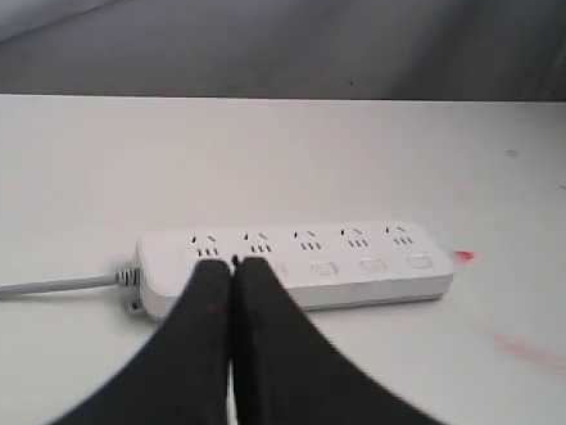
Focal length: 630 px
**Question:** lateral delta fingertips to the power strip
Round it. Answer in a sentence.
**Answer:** The lateral shift required before the jaws line up with the power strip is 3 inches to the right.

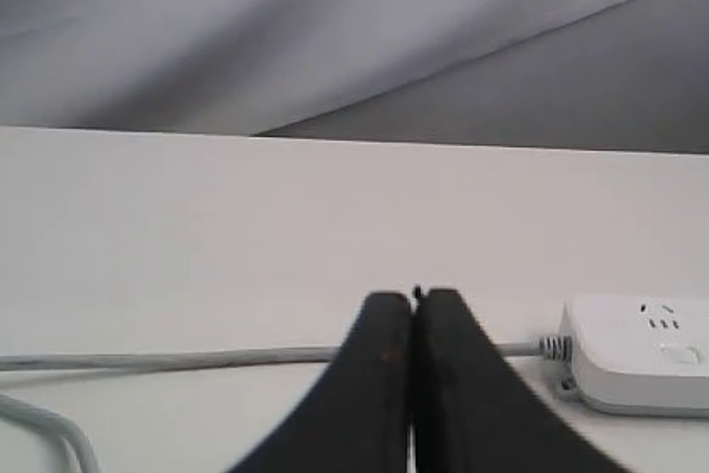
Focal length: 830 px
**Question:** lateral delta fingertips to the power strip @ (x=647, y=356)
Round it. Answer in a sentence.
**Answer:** The lateral shift required before the jaws line up with the power strip is 5 inches to the right.

